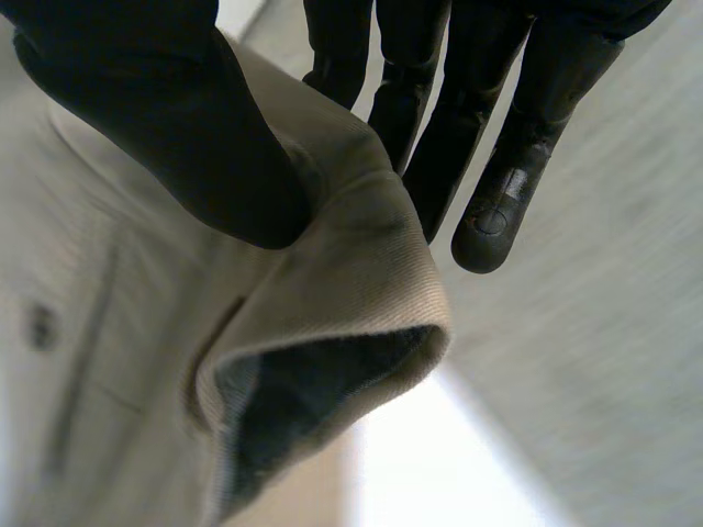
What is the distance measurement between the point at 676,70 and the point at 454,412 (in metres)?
0.573

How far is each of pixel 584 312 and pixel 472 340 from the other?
0.581 feet

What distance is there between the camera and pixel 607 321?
2.090ft

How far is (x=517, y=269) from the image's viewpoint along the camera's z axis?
692 millimetres

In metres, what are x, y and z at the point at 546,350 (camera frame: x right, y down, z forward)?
(0.312, 0.143, 0.677)

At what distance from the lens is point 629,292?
0.623 metres

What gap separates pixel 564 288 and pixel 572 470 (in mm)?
284

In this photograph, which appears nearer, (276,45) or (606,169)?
(606,169)

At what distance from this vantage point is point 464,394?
713mm

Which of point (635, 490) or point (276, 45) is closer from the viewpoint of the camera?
point (635, 490)

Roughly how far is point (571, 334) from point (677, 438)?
191mm

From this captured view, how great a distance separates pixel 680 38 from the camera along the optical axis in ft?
1.921

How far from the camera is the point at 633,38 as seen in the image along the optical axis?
612 millimetres

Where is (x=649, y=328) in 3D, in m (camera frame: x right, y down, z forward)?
(0.432, 0.099, 0.613)

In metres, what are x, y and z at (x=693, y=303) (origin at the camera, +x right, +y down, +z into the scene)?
(0.475, 0.060, 0.588)

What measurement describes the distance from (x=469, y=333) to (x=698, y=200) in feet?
1.216

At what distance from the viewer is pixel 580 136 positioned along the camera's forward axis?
0.645 m

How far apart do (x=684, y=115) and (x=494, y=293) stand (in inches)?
14.05

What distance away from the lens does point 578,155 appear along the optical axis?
25.47 inches

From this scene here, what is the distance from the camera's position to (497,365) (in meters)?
0.713

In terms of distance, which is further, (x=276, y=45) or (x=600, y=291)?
(x=276, y=45)
